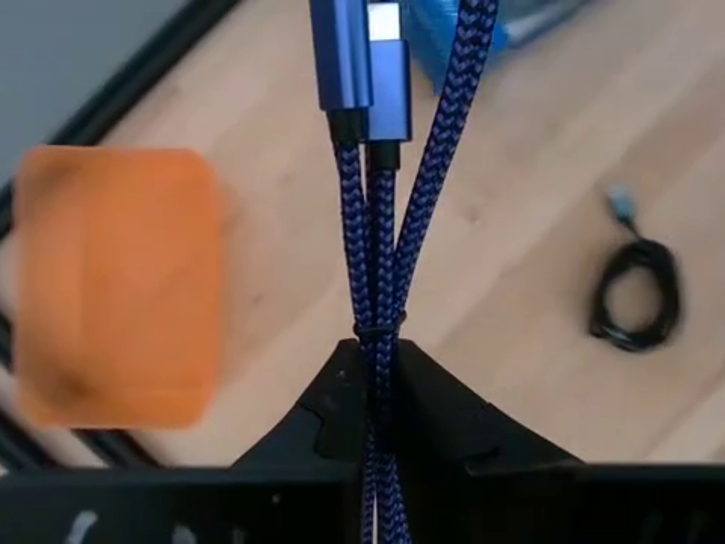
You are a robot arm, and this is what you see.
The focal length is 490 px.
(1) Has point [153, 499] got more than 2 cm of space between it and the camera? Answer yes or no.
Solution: Yes
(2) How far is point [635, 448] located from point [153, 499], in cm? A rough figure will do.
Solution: Close to 46 cm.
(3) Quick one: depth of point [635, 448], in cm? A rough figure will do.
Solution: Close to 41 cm.
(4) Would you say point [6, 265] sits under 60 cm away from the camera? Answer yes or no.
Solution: Yes
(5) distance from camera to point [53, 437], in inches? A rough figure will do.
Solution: I'd say 15 in.
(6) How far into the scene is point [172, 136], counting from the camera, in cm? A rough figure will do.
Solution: It's about 38 cm away.
